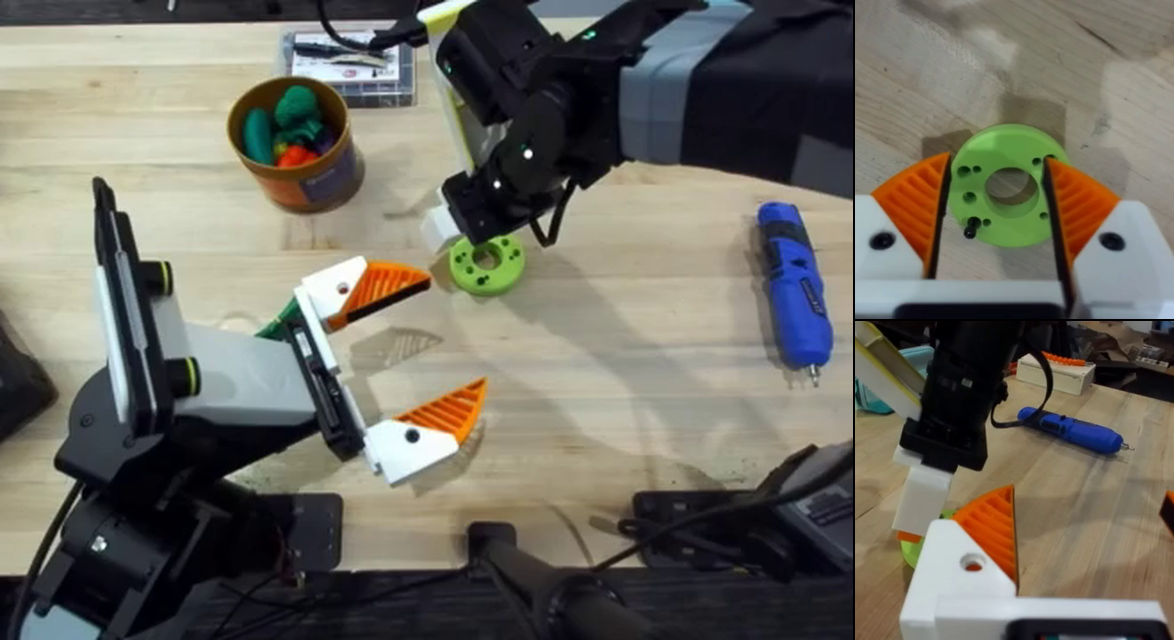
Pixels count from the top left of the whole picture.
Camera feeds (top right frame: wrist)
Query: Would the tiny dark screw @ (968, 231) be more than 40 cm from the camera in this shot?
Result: no
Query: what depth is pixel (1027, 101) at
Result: Roughly 23 cm from the viewpoint.
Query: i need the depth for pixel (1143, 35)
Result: About 22 cm from the camera.
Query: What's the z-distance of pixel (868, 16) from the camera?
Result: Approximately 21 cm.
